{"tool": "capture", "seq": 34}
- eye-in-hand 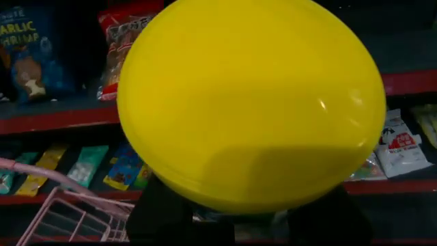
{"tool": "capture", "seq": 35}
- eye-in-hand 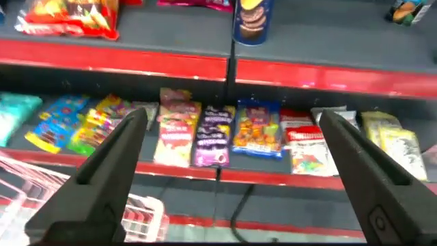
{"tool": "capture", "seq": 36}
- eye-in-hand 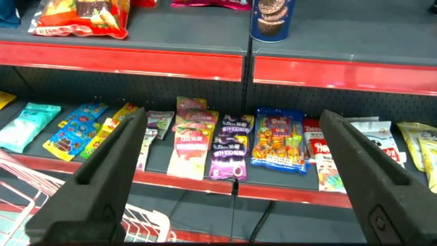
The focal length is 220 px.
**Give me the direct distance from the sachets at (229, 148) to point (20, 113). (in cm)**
about 79.3 centimetres

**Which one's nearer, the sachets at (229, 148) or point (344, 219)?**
the sachets at (229, 148)

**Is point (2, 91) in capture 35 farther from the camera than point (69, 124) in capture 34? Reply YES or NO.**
YES

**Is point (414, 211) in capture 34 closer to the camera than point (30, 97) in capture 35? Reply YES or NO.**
NO

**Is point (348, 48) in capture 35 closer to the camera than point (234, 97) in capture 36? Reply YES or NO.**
YES

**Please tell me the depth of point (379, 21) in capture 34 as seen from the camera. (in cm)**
about 53.9 centimetres

